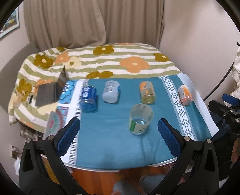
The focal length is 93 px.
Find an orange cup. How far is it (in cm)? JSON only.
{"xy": [185, 94], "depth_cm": 33.6}
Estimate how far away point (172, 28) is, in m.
0.86
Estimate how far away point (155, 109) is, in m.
0.35
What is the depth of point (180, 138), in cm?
6.5
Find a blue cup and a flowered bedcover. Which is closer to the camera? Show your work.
Blue cup: pixel (89, 98), depth ≈ 31.5 cm
Flowered bedcover: pixel (135, 64), depth ≈ 87.3 cm
Compare the depths: 31.5 < 87.3
Closer: blue cup
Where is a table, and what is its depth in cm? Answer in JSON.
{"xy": [163, 162], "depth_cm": 21.0}
